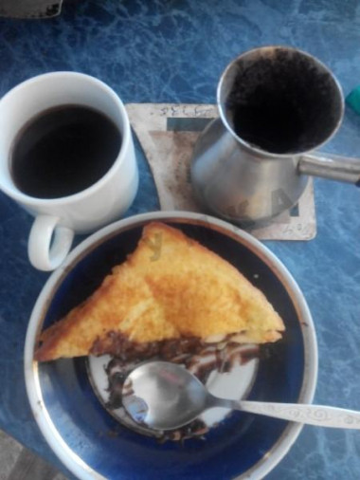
Which one is closer to the lens, the point at 188,64 or the triangular toast slice, in this image? the triangular toast slice
Is it more than 0.24 metres from the camera to the metallic rim of coffee pot @ 268,51? yes
Checking: how far is the mug handle @ 48,243 from my camera right now? 0.466 metres
